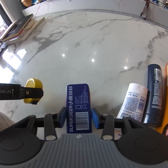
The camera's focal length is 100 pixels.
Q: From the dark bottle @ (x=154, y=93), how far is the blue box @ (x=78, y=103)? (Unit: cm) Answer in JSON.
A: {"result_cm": 14.8}
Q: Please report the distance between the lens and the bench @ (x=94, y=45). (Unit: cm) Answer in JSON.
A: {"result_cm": 26.9}
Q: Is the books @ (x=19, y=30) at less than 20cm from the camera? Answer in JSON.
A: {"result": false}
